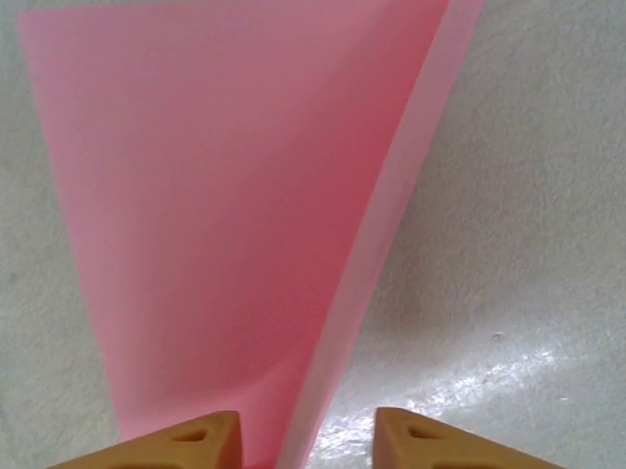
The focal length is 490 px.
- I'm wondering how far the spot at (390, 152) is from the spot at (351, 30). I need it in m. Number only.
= 0.025
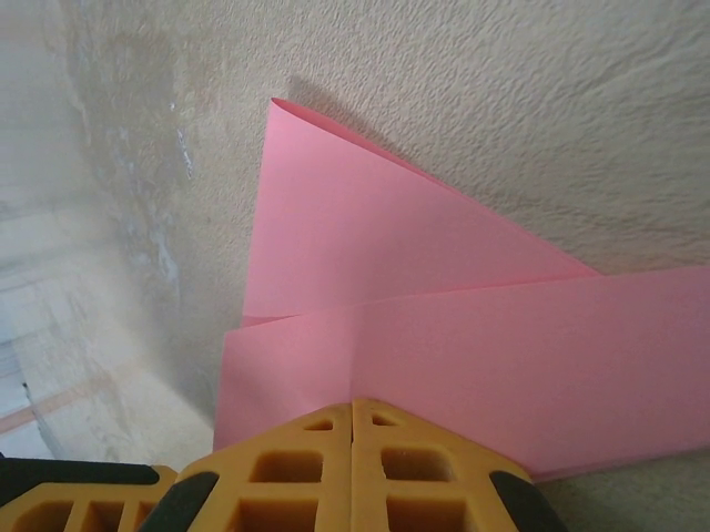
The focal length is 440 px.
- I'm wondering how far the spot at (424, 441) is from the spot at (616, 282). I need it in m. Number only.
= 0.039
